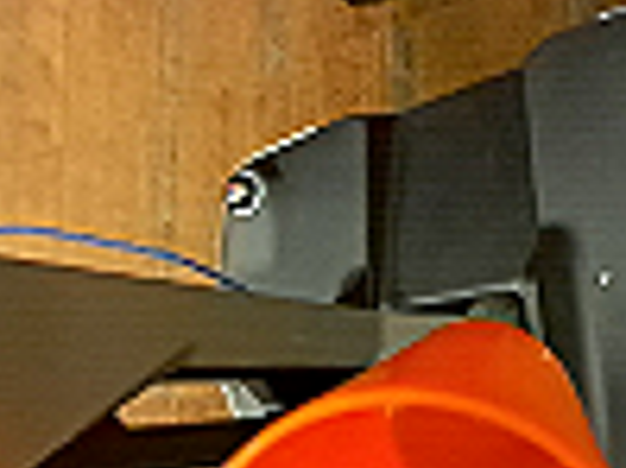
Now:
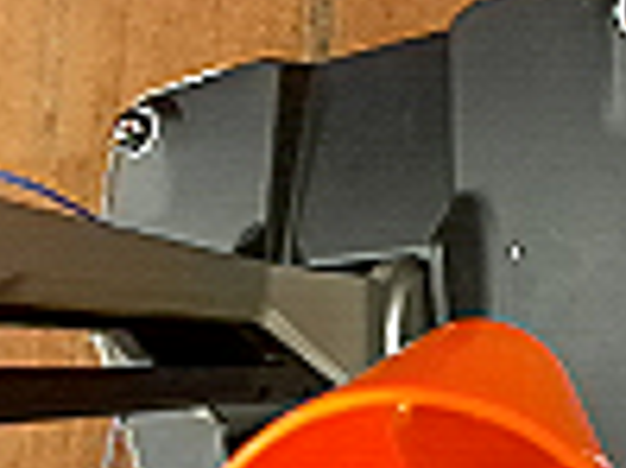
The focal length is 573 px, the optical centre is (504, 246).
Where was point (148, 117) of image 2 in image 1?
[252, 179]
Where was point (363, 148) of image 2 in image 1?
[448, 190]
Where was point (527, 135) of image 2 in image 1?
[608, 164]
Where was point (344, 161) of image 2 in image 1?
[431, 203]
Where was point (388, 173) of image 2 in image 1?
[474, 212]
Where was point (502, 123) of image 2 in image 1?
[581, 154]
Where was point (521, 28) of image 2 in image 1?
[592, 61]
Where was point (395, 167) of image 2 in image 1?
[480, 205]
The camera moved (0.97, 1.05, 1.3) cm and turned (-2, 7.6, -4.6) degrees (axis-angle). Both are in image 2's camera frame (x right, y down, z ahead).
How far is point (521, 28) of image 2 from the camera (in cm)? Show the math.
Same point in image 1: (592, 61)
Lens distortion: small
Without the rotation = (592, 61) rotated by (2, -7.6, 4.6) degrees = (531, 46)
Disparity in y = 46 - 28 = 18 px
Pixels from centre = 46 - 246 = -200 px
Depth = (focal length · move down - pixels from centre · move ahead) / disparity = (573 · 1.05 - (-200) · 1.3) / 18 = (601.65 - (-260)) / 18 = 861.65 / 18 = 47.9 cm
